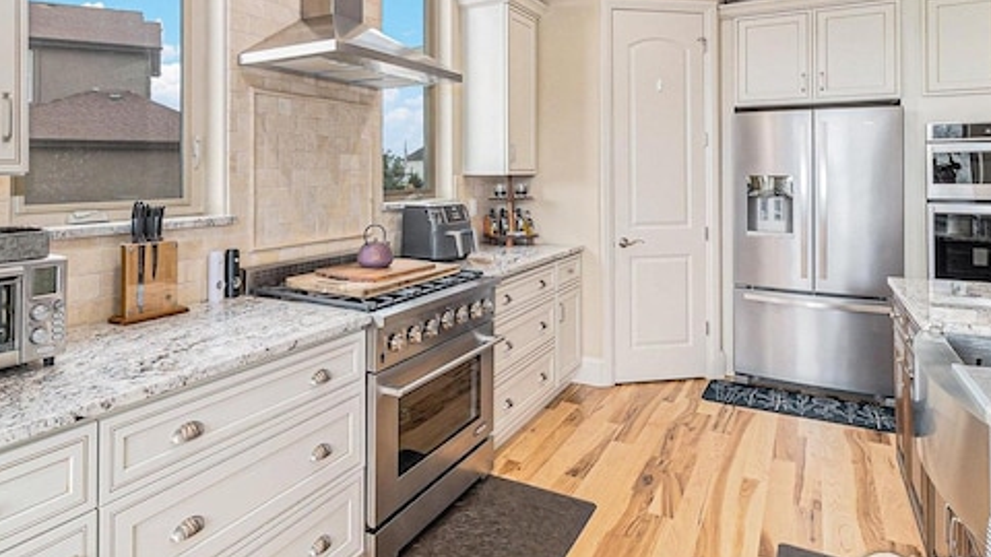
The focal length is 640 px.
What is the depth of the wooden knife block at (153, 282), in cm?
197.2
